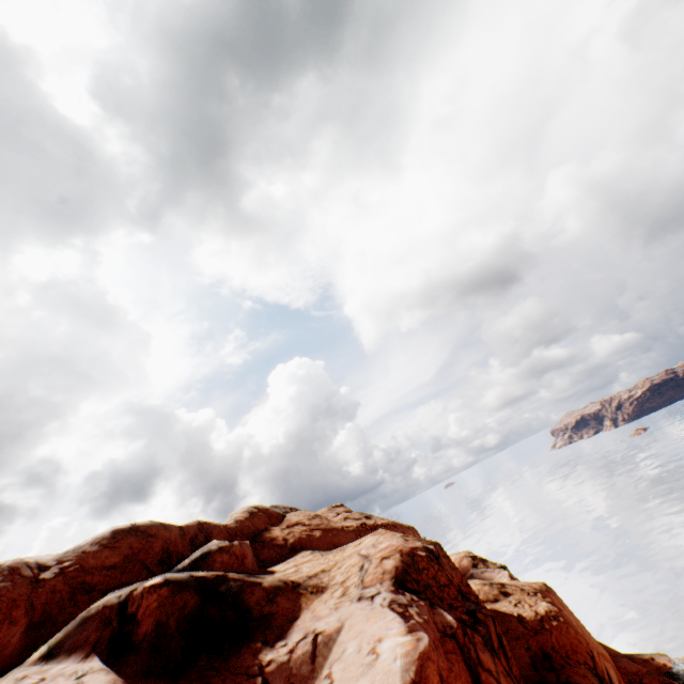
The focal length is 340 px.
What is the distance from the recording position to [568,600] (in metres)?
55.0

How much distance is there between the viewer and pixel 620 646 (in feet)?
133

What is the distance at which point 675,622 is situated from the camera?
130 feet

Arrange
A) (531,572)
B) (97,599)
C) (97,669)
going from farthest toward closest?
(531,572)
(97,599)
(97,669)

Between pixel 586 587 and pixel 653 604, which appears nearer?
pixel 653 604

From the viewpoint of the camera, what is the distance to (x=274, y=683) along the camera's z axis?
13.5 metres

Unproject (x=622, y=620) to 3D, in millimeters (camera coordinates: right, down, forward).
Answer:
(36427, 36149, 44406)

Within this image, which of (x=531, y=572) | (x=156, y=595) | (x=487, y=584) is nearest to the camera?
(x=156, y=595)

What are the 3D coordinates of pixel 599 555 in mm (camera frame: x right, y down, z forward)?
(47818, 39666, 63625)

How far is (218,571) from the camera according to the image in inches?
814

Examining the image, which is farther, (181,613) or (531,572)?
(531,572)

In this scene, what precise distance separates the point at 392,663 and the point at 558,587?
222 feet

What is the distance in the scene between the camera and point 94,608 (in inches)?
618

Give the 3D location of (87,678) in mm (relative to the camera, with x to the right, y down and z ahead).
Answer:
(-9252, 12201, 12414)

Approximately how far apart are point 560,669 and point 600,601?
4487 cm

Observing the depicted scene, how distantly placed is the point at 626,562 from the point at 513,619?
53.2 metres

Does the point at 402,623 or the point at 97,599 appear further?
the point at 97,599

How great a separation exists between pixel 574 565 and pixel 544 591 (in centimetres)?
4897

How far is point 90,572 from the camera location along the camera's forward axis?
63.3ft

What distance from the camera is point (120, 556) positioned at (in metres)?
20.5

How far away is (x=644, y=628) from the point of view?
41156 mm

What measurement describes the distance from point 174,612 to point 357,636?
8.63 metres

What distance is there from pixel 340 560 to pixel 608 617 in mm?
49141
